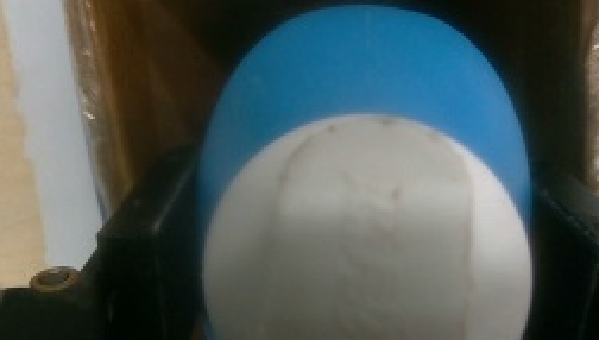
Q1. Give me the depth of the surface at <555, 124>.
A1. 9.2cm.

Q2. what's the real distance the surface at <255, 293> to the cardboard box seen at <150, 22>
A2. 8.3cm.

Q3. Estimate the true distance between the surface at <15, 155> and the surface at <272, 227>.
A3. 26.3cm.

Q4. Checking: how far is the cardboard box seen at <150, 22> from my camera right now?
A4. 12.5cm.

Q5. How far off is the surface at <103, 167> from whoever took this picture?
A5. 8.7cm.

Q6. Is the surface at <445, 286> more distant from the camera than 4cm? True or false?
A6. True.

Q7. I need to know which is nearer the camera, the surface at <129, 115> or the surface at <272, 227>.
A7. The surface at <272, 227>.

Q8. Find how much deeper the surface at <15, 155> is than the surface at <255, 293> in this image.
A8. 21.2cm.

